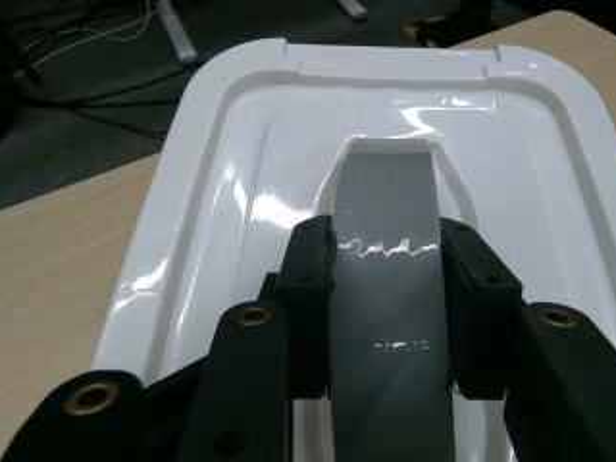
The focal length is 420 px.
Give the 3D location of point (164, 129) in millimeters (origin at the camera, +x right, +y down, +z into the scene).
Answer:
(-482, -342, 1460)

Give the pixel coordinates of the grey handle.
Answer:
(389,289)

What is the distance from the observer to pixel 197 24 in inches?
73.81

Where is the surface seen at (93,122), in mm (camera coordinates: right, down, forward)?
(-739, -377, 1510)

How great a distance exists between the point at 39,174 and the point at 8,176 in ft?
0.308

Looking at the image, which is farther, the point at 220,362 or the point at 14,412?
the point at 14,412

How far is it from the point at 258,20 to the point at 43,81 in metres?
0.889

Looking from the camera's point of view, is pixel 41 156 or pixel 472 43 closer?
pixel 472 43

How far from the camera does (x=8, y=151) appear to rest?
1.445 metres

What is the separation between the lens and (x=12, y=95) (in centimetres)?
160.3

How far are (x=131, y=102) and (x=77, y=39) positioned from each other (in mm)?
566

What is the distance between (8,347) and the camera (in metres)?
0.335

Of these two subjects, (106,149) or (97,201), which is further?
(106,149)

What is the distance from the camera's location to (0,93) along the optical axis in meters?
1.493

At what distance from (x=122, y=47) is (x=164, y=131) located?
24.13 inches

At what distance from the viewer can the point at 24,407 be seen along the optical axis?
307 millimetres

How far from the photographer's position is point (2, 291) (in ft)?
1.197

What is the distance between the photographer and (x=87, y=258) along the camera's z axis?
37.8cm
